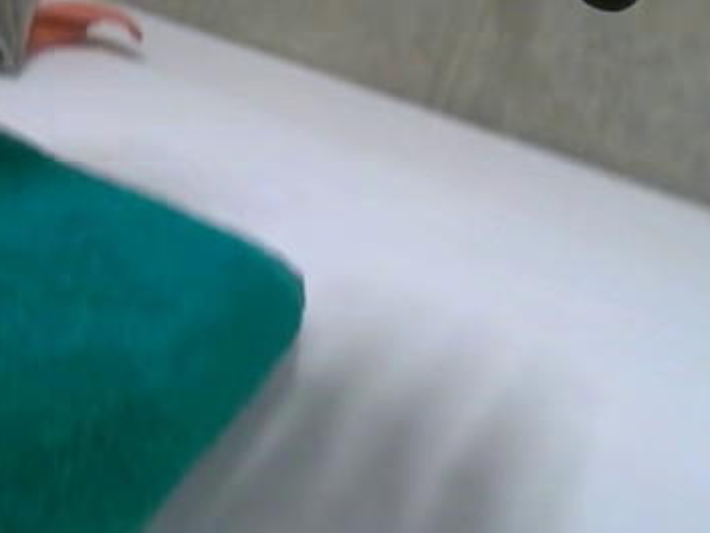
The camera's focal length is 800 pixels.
Question: distance camera the spot at x=368, y=182
I need it in centimetres.
Answer: Roughly 46.1 cm

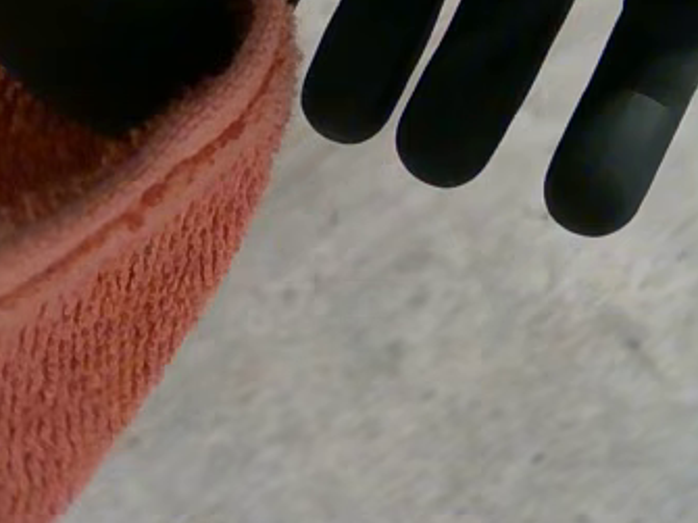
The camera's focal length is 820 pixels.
Question: distance camera the spot at x=690, y=119
I need it in centimetres.
Answer: Roughly 70.3 cm

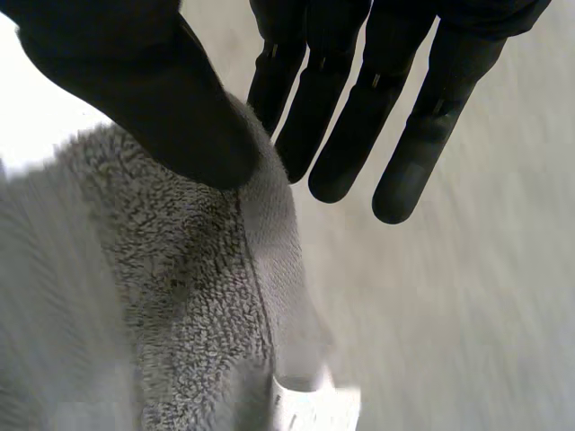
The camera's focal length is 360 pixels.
Question: distance camera the spot at x=351, y=301
I need it in centimetres.
Answer: Roughly 57.0 cm

